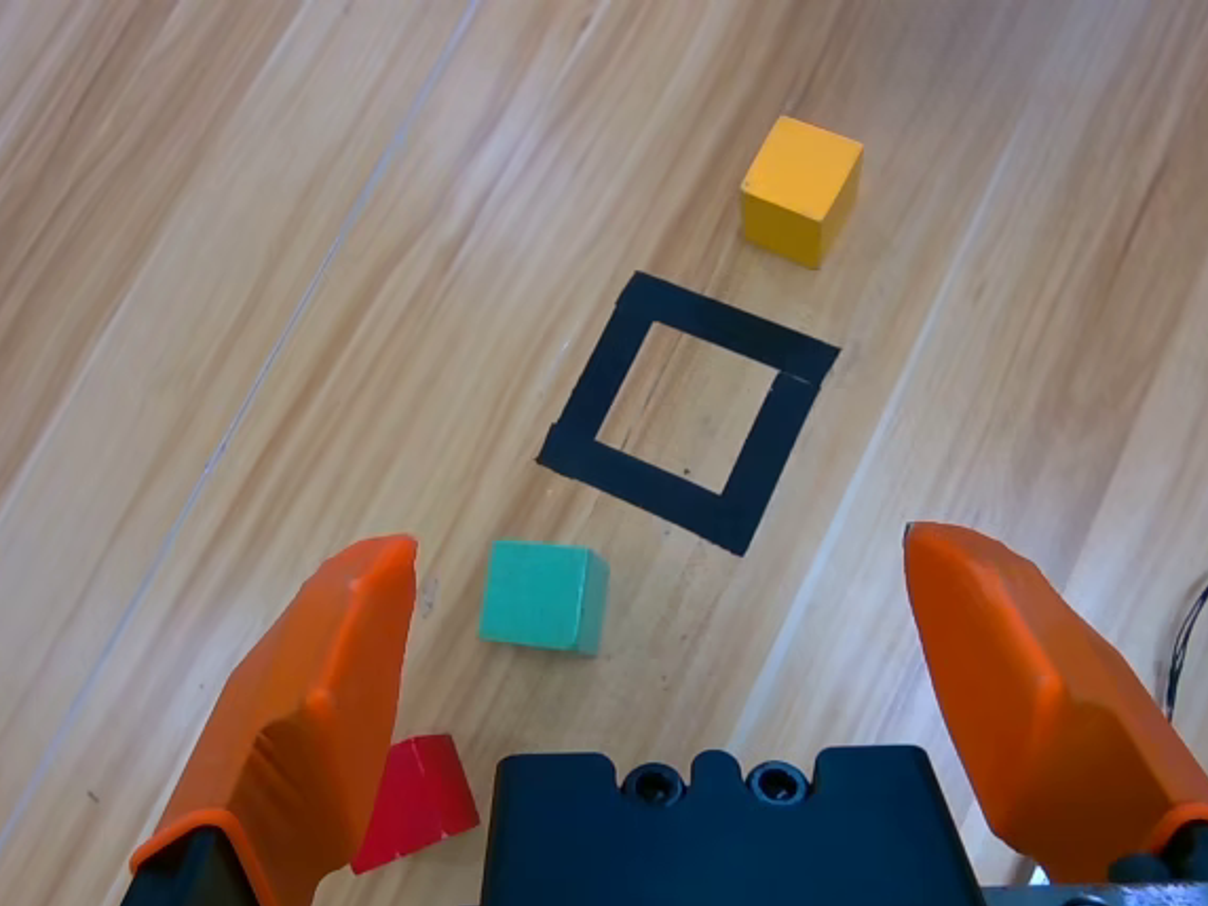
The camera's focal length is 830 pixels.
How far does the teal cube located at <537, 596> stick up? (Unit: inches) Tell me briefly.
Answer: I'd say 1.6 in.
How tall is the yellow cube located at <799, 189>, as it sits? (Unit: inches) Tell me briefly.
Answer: Its top is 1.6 in up.
